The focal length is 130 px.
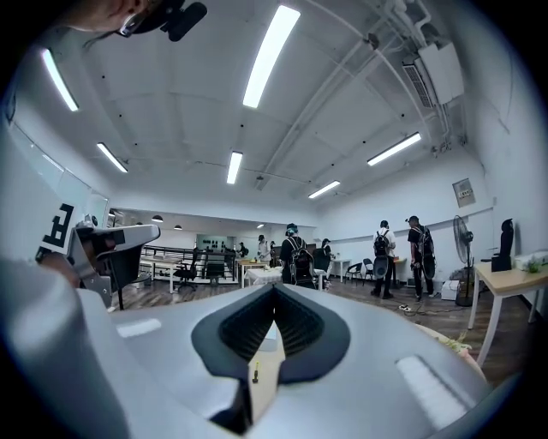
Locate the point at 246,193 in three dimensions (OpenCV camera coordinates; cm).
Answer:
(-101.2, -88.9, 443.6)

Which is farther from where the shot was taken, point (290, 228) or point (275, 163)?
point (275, 163)

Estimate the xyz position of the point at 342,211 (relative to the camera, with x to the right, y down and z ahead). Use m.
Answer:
(2.489, -0.268, 4.468)

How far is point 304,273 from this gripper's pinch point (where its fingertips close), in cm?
173.0

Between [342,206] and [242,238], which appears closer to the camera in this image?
[342,206]

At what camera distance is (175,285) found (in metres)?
2.64

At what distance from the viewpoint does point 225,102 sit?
5.838 ft

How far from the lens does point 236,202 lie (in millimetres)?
4232

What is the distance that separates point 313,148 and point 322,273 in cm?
273.8

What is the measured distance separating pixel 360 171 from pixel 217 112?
12.863ft

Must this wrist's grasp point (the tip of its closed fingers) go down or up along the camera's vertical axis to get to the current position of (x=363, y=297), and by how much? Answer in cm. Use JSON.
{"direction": "down", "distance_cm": 167.5}

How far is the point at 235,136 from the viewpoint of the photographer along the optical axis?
258.3 cm

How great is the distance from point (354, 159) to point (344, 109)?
1.47 meters

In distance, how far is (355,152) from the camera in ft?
8.79

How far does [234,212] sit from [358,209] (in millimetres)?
4137

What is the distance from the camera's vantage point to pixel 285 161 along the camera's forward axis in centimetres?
313.6

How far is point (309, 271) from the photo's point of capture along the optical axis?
164.0 centimetres

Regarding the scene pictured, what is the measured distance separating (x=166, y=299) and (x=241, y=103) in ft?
12.87

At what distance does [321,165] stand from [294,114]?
168.7 cm

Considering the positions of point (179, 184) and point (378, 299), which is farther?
point (179, 184)

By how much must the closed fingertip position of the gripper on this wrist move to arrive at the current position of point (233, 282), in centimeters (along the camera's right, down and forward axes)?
(-125.9, 189.3, 349.2)

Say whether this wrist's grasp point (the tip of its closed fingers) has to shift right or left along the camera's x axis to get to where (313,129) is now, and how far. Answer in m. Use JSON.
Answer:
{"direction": "right", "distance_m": 0.794}

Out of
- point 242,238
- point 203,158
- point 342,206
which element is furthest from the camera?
point 242,238

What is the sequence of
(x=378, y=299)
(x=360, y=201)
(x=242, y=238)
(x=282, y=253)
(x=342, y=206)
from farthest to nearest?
(x=242, y=238) → (x=342, y=206) → (x=360, y=201) → (x=378, y=299) → (x=282, y=253)

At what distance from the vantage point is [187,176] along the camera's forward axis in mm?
3672

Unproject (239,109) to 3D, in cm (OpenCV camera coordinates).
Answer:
(-66.5, -204.2, 194.5)

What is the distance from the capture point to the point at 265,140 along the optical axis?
2.71m
